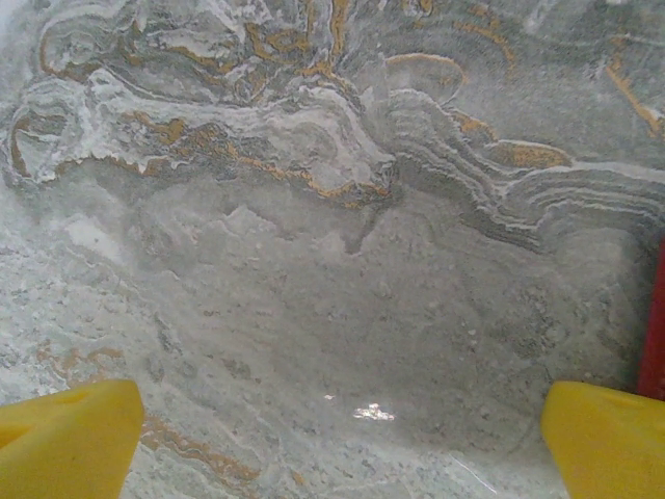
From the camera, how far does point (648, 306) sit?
8.5cm

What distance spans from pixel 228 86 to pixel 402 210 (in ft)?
0.162

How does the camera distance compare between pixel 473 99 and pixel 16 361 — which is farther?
pixel 16 361

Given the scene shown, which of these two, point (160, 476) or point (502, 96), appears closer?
point (502, 96)

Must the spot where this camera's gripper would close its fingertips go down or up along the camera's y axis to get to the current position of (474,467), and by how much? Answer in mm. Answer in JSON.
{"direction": "down", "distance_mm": 17}

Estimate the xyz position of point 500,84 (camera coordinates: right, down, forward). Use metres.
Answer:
(0.034, -0.034, 0.084)

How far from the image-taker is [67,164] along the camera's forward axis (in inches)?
4.11

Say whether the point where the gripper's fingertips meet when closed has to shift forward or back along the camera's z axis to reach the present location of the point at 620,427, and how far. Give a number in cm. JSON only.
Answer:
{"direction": "back", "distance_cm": 2.4}

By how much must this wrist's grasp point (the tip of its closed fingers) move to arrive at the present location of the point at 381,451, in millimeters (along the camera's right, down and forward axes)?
(10, 15, 8)

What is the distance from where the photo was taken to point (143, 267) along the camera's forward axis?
105 mm

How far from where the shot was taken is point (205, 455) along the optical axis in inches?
4.36

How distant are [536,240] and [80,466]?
0.327ft

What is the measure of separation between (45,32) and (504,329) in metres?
0.131

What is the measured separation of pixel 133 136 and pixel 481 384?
0.337ft

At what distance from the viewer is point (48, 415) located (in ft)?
0.236

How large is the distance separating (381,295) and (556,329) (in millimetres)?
39

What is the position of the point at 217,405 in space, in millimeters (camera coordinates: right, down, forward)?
(-32, 41, 107)

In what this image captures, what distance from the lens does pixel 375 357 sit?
3.85 inches

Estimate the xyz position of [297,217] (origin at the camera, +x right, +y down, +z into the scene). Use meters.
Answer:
(-0.009, -0.008, 0.096)

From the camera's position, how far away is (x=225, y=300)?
10.2 cm

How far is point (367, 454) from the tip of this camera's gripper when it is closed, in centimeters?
2.0

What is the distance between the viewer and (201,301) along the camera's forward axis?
10.4 centimetres

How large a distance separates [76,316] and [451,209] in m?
0.103

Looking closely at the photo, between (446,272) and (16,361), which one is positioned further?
(16,361)

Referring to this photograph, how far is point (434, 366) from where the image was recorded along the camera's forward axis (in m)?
0.096
